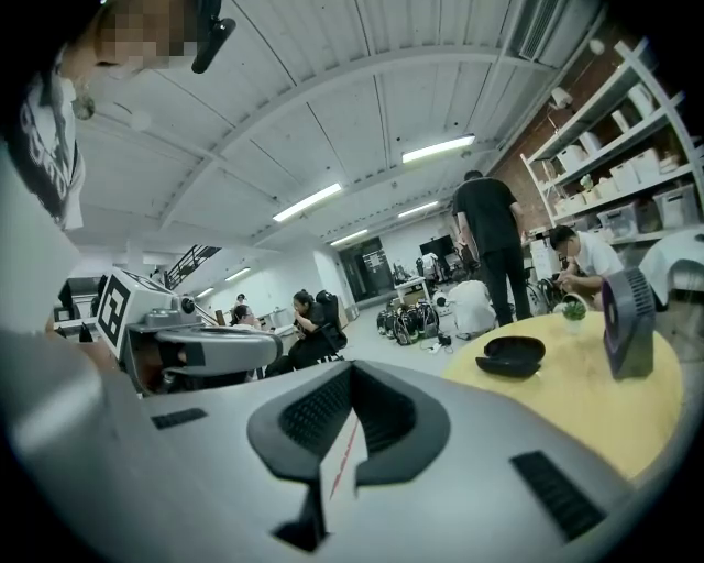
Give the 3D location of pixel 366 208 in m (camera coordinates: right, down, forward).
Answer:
(0.398, -1.819, 4.165)

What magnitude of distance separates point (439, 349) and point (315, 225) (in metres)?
3.89

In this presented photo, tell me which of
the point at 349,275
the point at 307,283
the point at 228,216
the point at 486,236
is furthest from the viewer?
the point at 349,275

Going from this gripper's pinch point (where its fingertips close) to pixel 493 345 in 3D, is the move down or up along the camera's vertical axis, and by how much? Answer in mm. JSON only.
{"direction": "down", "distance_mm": 139}

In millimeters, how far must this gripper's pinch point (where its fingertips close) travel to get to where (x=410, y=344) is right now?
2345

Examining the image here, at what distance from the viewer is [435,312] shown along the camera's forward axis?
2145 millimetres

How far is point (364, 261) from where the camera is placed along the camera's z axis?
16.995 ft

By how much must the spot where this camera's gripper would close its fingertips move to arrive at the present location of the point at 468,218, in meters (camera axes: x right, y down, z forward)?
(0.971, -0.543, 1.059)

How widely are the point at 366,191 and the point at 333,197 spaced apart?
2.742 ft

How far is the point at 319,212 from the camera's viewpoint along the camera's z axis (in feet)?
11.74

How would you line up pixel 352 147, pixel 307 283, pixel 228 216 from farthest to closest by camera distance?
pixel 307 283
pixel 228 216
pixel 352 147

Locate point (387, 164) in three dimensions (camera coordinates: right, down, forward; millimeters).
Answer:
(635, -1996, 2558)

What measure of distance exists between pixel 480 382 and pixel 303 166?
8.917ft

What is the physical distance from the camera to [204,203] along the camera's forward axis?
1.83 m

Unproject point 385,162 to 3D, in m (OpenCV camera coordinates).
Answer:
(0.579, -1.974, 2.474)

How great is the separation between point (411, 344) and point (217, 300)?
19.089 ft

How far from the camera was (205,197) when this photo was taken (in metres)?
1.73

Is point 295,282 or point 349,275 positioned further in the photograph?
point 349,275

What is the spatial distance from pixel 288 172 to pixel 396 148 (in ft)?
5.61

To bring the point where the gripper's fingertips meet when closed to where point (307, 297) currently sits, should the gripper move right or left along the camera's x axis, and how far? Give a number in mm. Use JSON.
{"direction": "left", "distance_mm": 475}

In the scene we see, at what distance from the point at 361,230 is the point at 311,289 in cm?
224.5

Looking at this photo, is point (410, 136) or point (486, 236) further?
point (410, 136)

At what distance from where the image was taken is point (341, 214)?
406.5cm

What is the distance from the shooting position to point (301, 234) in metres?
4.49

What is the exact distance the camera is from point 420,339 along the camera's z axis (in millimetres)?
2132

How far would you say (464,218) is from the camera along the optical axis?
1.19 meters

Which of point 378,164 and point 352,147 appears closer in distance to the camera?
point 352,147
